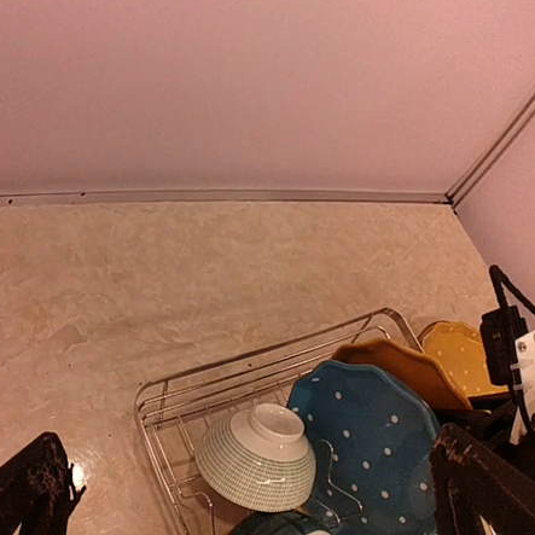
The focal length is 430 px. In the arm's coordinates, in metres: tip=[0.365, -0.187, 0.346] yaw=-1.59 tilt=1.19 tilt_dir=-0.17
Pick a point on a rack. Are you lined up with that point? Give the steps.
Rack: at (178, 405)
Where the gripper would land if lowered vertically: (129, 520)
Error right in the picture ≈ 0.041 m
Error up in the picture ≈ 0.127 m
Picture right, in the arm's axes = (cos(yaw), sin(yaw)) = (cos(-1.59), sin(-1.59)) = (-0.019, -1.000)
Picture up, in the arm's axes = (-sin(yaw), cos(yaw)) = (1.000, -0.019)
Move = error right · picture right + error up · picture up = 0.041 · (-0.019, -1.000) + 0.127 · (1.000, -0.019) = (0.126, -0.043) m
Target = tip + move = (0.365, -0.187) + (0.126, -0.043) = (0.491, -0.230) m
Length of the move = √(0.126² + (-0.043)²) = 0.133 m
Lined up (within 0.02 m)? 0.133 ≥ 0.02, so no
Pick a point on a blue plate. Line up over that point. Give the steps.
Blue plate: at (371, 431)
Where the gripper would land if lowered vertically: (129, 520)
Error right in the picture ≈ 0.185 m
Error up in the picture ≈ 0.071 m
Picture right, in the arm's axes = (cos(yaw), sin(yaw)) = (cos(-1.59), sin(-1.59)) = (-0.019, -1.000)
Picture up, in the arm's axes = (-sin(yaw), cos(yaw)) = (1.000, -0.019)
Move = error right · picture right + error up · picture up = 0.185 · (-0.019, -1.000) + 0.071 · (1.000, -0.019) = (0.067, -0.186) m
Target = tip + move = (0.365, -0.187) + (0.067, -0.186) = (0.432, -0.373) m
Length of the move = √(0.067² + (-0.186)²) = 0.198 m
Lined up before moving (within 0.02 m)? 0.198 ≥ 0.02, so no
